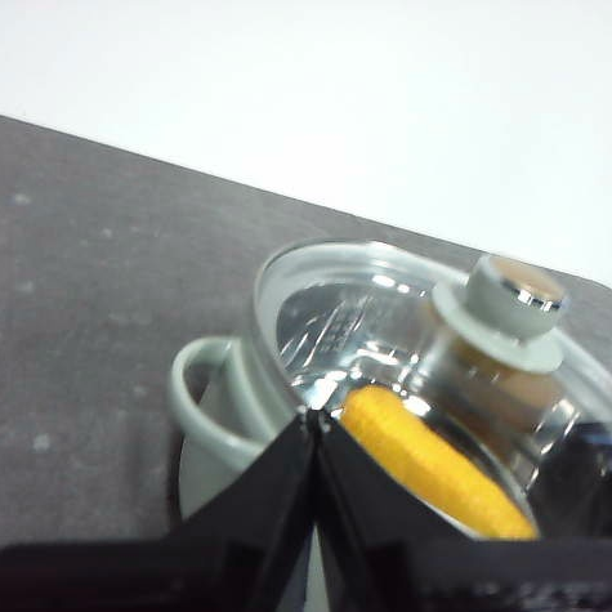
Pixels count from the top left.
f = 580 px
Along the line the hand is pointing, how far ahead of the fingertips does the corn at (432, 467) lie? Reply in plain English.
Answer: The corn at (432, 467) lies ahead of the gripper tips, along the gripper axis, by 6.1 inches.
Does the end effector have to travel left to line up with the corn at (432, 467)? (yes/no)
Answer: no
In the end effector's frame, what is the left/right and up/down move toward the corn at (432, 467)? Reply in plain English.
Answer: To center the corn at (432, 467) on the tool axis, the gripper moves 2.6 inches right and 4.8 inches down.
